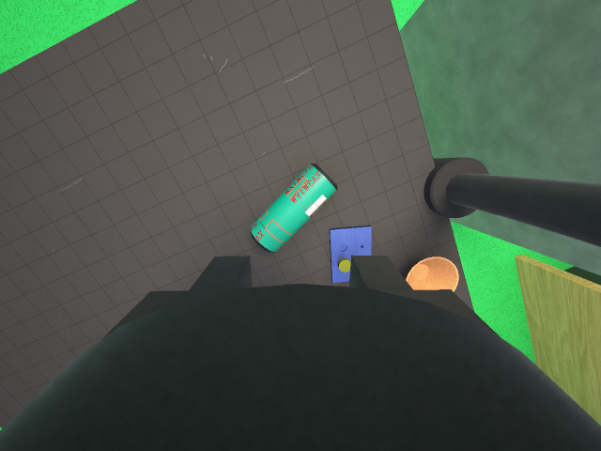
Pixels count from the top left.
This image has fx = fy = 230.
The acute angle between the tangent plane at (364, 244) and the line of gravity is 89°.
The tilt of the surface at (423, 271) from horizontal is 1°.
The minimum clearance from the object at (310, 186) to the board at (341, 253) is 43 millimeters.
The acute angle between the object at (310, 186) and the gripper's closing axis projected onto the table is 46°.
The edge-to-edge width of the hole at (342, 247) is 15 millimeters.
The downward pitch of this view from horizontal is 75°.
